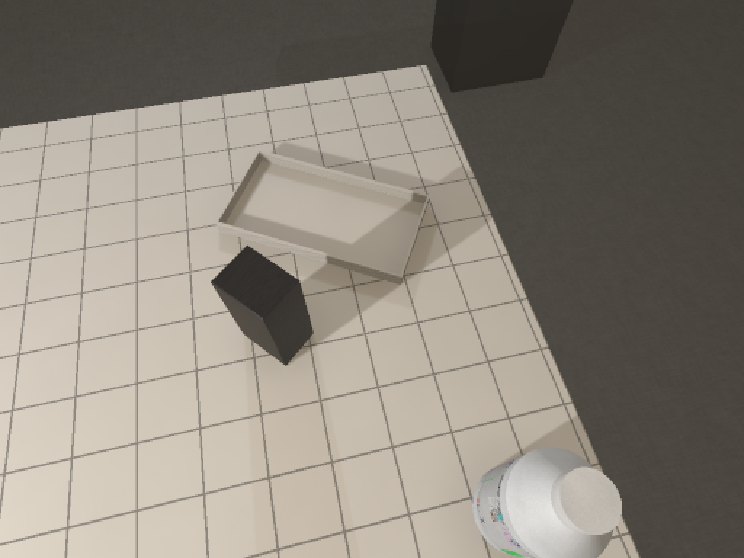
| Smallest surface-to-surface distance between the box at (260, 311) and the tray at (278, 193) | 5.6 cm |
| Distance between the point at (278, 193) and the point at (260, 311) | 20.4 cm |
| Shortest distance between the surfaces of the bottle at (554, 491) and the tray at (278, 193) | 17.3 cm |
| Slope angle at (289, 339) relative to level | 90 deg |
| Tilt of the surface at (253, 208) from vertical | 90 deg |
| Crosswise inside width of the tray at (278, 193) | 9.4 cm |
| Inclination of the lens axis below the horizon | 62 deg |
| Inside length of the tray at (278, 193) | 18.3 cm |
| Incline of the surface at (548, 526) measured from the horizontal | 57 deg |
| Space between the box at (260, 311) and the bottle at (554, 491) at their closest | 17.8 cm |
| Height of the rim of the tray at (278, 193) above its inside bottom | 1.3 cm |
